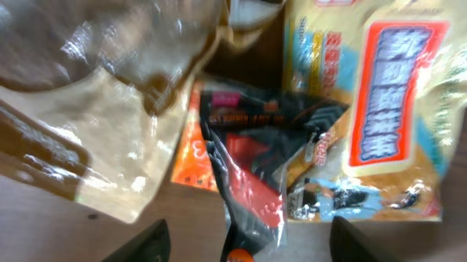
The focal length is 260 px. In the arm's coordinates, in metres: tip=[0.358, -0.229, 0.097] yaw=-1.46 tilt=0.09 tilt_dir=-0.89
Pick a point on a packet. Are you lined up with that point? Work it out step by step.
Packet: pixel (398, 56)
Going straight down, the gripper lands at: (243, 159)
Offset right in the image ≈ 0.085 m
Offset up in the image ≈ 0.057 m
Image right, in the arm's axes = (cos(yaw), sin(yaw)) = (cos(-1.46), sin(-1.46)) = (0.111, -0.994)
Image up, in the arm's axes = (-sin(yaw), cos(yaw)) = (0.994, 0.111)
Move = offset right × image right + offset up × image up = 0.085 × (0.111, -0.994) + 0.057 × (0.994, 0.111) = (0.066, -0.078) m
New position = tip + move = (0.358, -0.229) + (0.066, -0.078) = (0.424, -0.307) m
Length of the move = √(0.066² + (-0.078)²) = 0.102 m
Lined up (within 0.02 m)? 0.102 ≥ 0.02, so no
